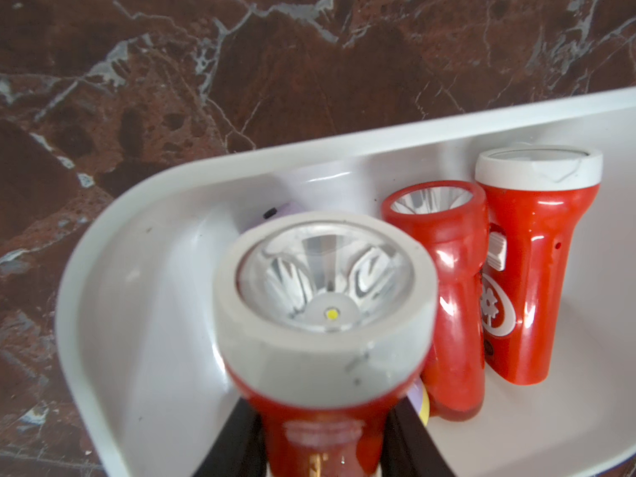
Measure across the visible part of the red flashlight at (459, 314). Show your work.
True size ≈ 11.8 cm
Edges: (428, 183), (481, 403)
Size in the image = √((481 − 428)² + (403 − 183)²) = 226 px
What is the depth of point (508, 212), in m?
0.125
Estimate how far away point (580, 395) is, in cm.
15.4
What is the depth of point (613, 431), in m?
0.140
